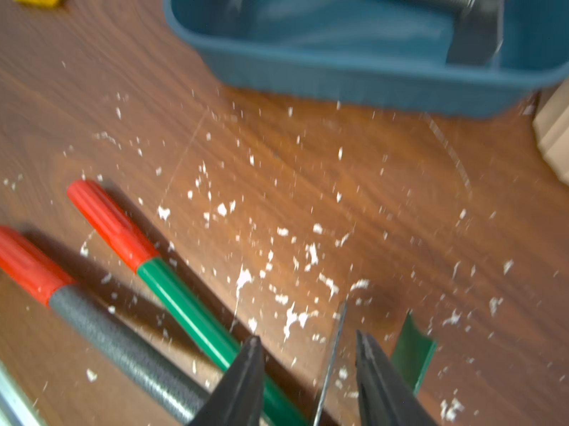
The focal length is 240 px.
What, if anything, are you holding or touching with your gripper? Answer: A thin metal rod lies between my open-looking fingers, but I can't tell whether I'm touching it.
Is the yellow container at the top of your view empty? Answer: The container at the top is blue, not yellow, and there is something dark inside it.
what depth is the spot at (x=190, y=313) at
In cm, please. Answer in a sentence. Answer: The spot at (x=190, y=313) sits about 20.4 centimetres away.
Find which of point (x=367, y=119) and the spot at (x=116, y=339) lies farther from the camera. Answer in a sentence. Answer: I think point (x=367, y=119).
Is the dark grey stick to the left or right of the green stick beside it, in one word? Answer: Left
